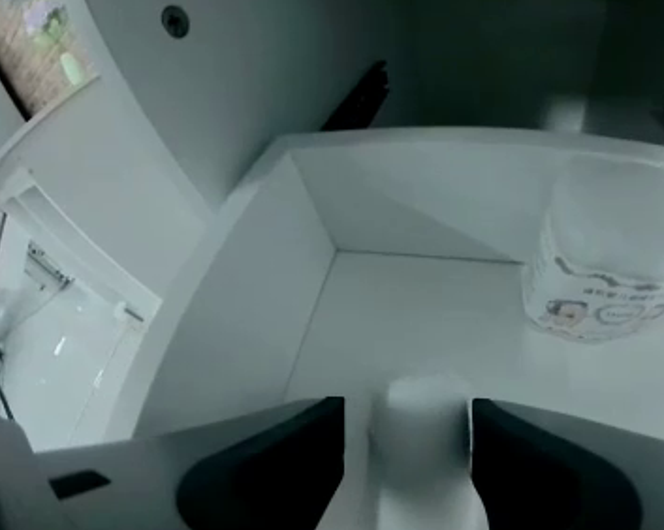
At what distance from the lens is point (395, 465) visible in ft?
0.24

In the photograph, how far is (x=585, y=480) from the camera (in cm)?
2.8

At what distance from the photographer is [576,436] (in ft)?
0.13

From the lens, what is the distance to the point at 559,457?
0.04m

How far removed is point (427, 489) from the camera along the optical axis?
0.07 metres

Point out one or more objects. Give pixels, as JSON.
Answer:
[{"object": "printed wrapper", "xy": [638, 247]}, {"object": "drawer", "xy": [252, 271]}]

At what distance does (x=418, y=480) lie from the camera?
0.07 metres

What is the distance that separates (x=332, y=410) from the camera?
3.64 inches
